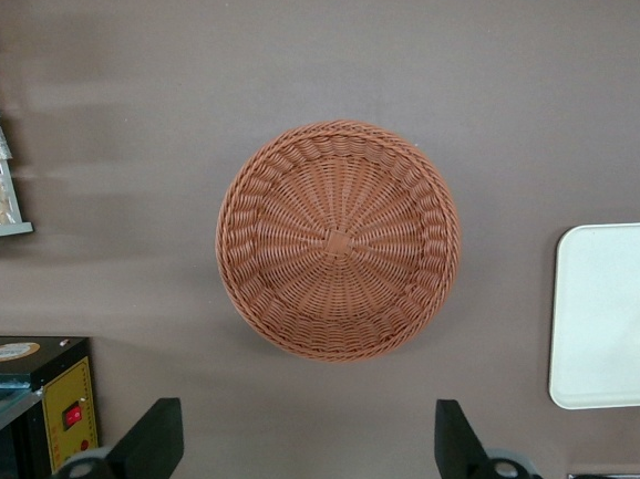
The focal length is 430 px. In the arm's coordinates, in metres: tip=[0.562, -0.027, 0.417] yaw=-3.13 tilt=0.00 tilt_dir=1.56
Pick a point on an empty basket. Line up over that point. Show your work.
Empty basket: at (338, 239)
Going straight down, the gripper lands at: (333, 255)
Gap right in the image: about 0.007 m
Gap up in the image: about 0.022 m
Image right, in the arm's axes = (cos(yaw), sin(yaw)) = (cos(-3.13), sin(-3.13)) = (-1.000, -0.012)
Image up, in the arm's axes = (-sin(yaw), cos(yaw)) = (0.012, -1.000)
Move = gap right * image right + gap up * image up = 0.007 * (-1.000, -0.012) + 0.022 * (0.012, -1.000) = (-0.007, -0.022) m
Goal = tip + move = (0.562, -0.027) + (-0.007, -0.022) = (0.555, -0.049) m
Length of the move = sqrt((-0.007)^2 + (-0.022)^2) = 0.023 m
Lined up before moving (within 0.02 m)? 0.023 >= 0.02, so no
